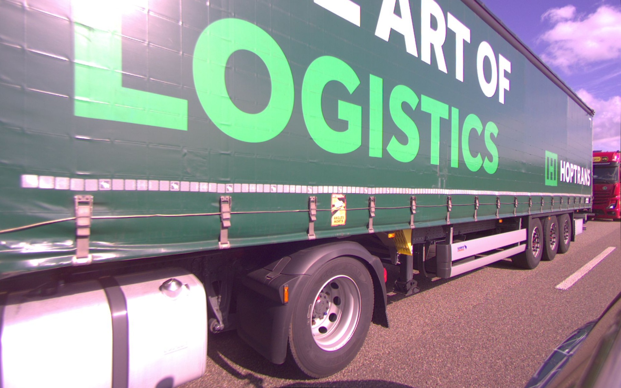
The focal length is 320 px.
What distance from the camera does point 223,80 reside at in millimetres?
1921

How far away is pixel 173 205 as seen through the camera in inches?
69.3

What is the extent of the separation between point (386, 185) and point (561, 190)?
21.5 ft

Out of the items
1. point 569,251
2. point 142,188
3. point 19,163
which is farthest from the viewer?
point 569,251

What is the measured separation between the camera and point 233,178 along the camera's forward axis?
1.90m

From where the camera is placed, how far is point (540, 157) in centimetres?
613

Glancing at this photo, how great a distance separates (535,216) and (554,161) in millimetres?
1617

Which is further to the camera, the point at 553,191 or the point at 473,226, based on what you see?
the point at 553,191

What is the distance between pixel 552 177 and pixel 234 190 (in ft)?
23.9

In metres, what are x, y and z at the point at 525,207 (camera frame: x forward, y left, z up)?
(5.58, -3.81, -0.28)

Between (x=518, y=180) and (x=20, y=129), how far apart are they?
6.07m

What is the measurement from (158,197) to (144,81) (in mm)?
574

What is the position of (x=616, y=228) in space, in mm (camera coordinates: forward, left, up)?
(13183, -12736, -1519)

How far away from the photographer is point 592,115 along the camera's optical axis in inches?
372

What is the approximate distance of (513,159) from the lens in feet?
16.8

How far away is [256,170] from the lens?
2.11 m

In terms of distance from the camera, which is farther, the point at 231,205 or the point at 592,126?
the point at 592,126

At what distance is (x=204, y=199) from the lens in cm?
186

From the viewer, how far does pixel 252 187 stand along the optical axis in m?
2.12

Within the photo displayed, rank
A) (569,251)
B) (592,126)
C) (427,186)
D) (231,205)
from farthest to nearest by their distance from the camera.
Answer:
1. (592,126)
2. (569,251)
3. (427,186)
4. (231,205)

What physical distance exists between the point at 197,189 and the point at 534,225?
6.61m

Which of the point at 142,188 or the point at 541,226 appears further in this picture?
the point at 541,226

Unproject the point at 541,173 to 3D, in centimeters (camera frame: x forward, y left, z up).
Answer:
(618, -453, 32)
